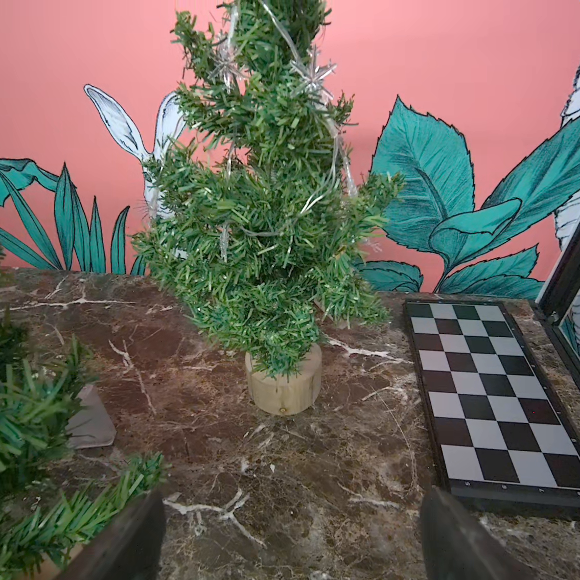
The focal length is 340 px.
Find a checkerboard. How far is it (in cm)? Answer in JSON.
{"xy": [513, 461], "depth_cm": 33.1}
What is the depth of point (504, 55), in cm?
42.1
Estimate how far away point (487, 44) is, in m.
0.417
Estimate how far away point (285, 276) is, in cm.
29.3
